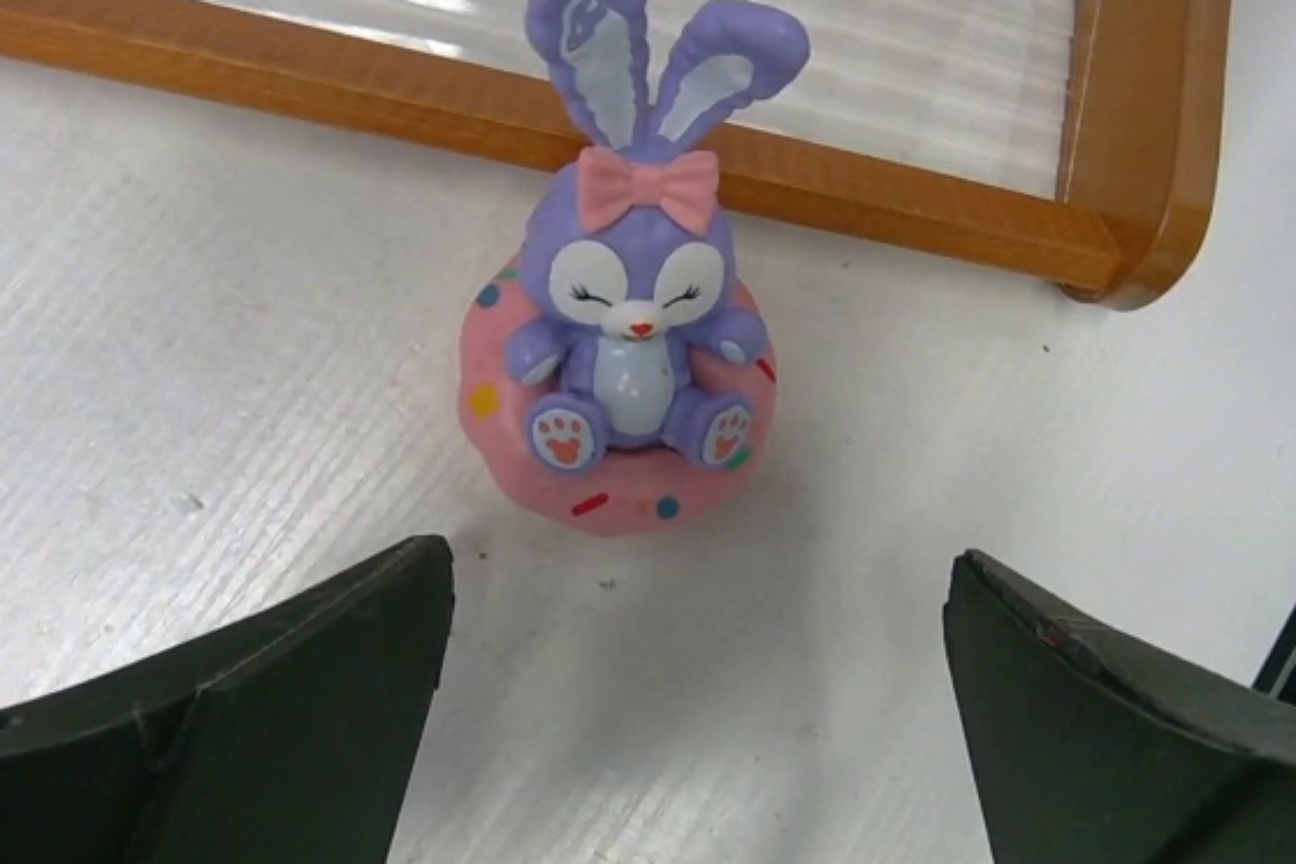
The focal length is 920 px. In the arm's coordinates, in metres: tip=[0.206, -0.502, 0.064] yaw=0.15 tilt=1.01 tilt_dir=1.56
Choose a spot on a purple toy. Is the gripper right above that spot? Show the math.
Purple toy: pixel (624, 255)
Spot straight below the gripper: (653, 564)
Gap right in the image ≈ -0.014 m
Gap up in the image ≈ 0.048 m
Image right, in the arm's axes = (cos(yaw), sin(yaw)) = (cos(0.15), sin(0.15)) = (0.989, 0.149)
Image up, in the arm's axes = (-sin(yaw), cos(yaw)) = (-0.149, 0.989)
Move = gap right × image right + gap up × image up = -0.014 × (0.989, 0.149) + 0.048 × (-0.149, 0.989) = (-0.021, 0.045) m
New position = tip + move = (0.206, -0.502) + (-0.021, 0.045) = (0.185, -0.457) m
Length of the move = √((-0.021)² + 0.045²) = 0.050 m
Lined up (within 0.02 m)? 0.050 ≥ 0.02, so no
